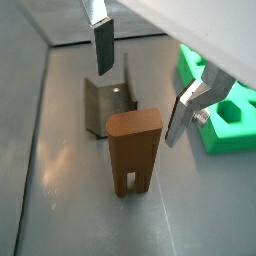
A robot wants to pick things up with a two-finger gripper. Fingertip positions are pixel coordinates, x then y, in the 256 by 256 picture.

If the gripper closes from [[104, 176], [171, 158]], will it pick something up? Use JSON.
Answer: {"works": false, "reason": "slips"}

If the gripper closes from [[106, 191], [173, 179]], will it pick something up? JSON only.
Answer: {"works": false, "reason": "misses"}

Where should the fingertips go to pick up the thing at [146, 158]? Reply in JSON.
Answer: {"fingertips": [[100, 146], [163, 131]]}

